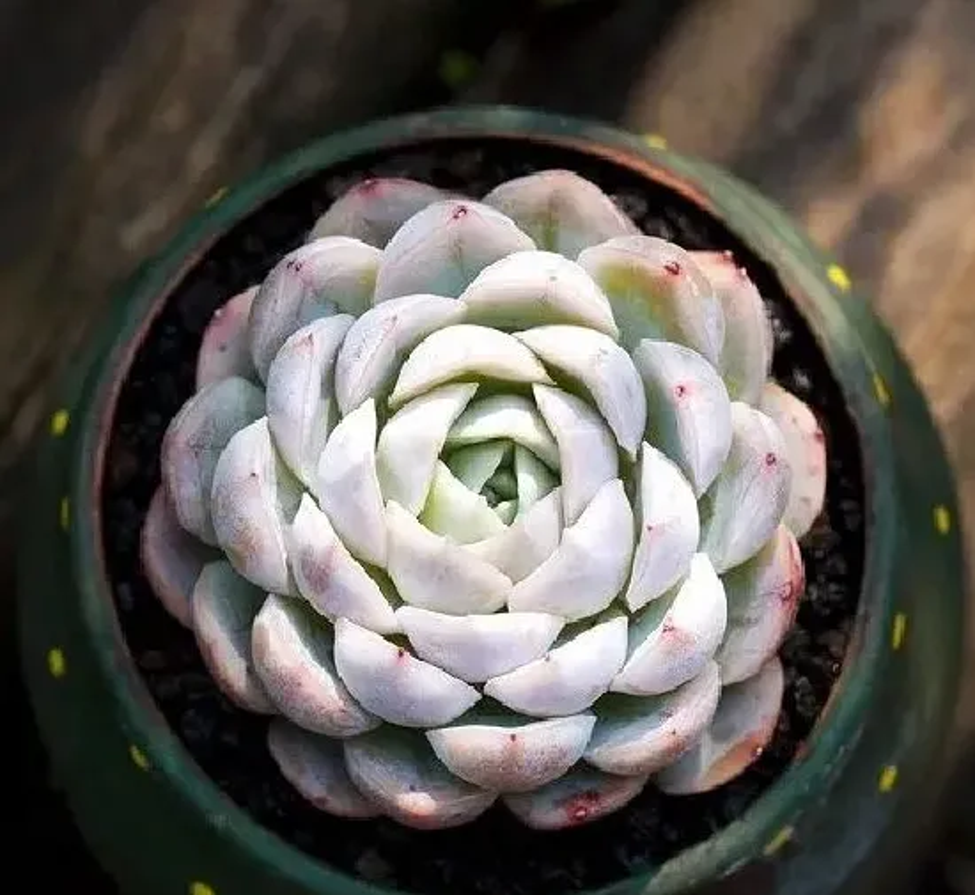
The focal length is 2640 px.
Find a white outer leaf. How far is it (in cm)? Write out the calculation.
Position in the image: (479, 640)
Endpoints: (406, 635), (553, 642)
Size in pixels = √((553 - 406)² + (642 - 635)²) = 147 px
True size ≈ 1.7 cm
Distance from the camera = focal length × true size / size in pixels = 2640 × 1.7 / 147 = 30.5 cm
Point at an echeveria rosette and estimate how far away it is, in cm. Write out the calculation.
Position in the image: (490, 505)
Endpoints: (202, 346), (782, 676)
Size in pixels = √((782 - 202)² + (676 - 346)²) = 667 px
True size ≈ 7.9 cm
Distance from the camera = focal length × true size / size in pixels = 2640 × 7.9 / 667 = 31.3 cm
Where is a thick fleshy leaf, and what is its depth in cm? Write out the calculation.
Position in the image: (305, 394)
Endpoints: (293, 472), (318, 319)
Size in pixels = √((318 - 293)² + (472 - 319)²) = 155 px
True size ≈ 1.8 cm
Distance from the camera = focal length × true size / size in pixels = 2640 × 1.8 / 155 = 30.7 cm
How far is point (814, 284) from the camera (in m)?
0.36
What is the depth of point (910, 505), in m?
0.36
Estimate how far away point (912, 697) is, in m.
0.36
